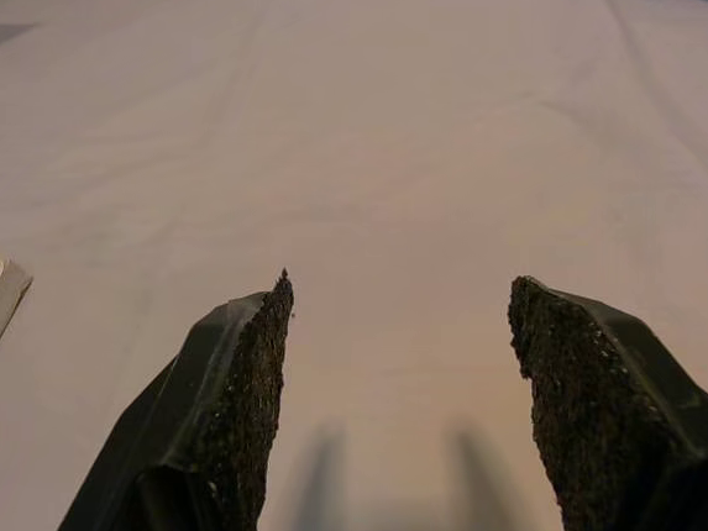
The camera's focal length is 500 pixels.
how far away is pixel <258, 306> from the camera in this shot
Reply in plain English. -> Maybe 85 mm.
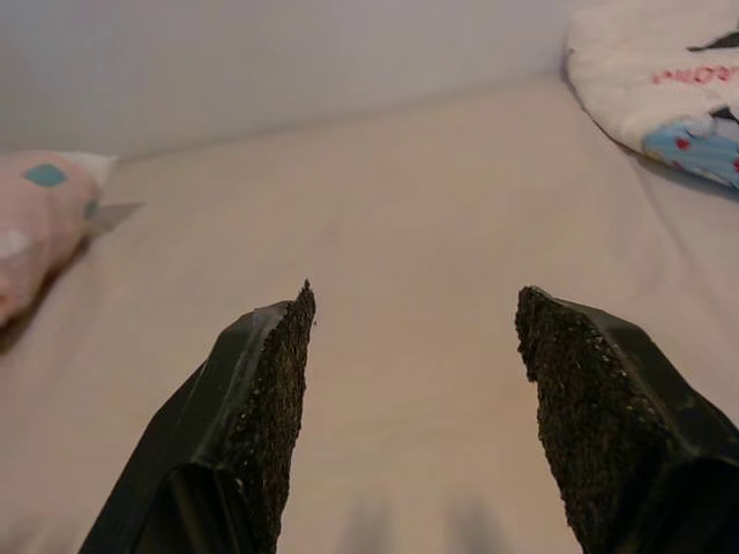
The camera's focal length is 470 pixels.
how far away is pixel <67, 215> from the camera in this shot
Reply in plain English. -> Maybe 596 mm.
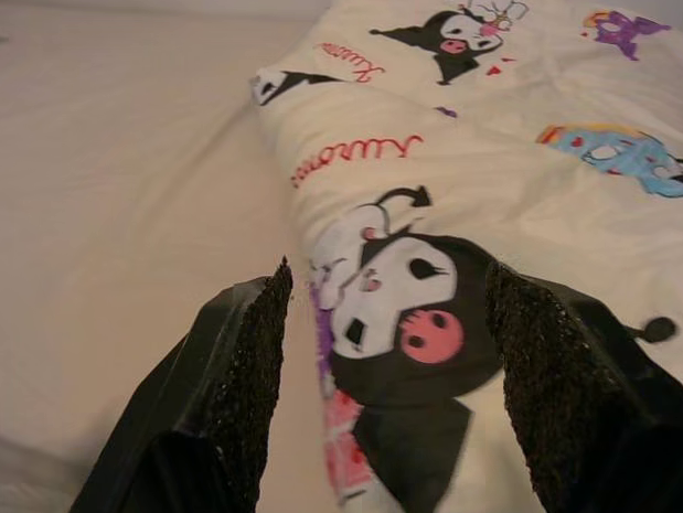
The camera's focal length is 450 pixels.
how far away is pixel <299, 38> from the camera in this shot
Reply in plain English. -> Maybe 889 mm.
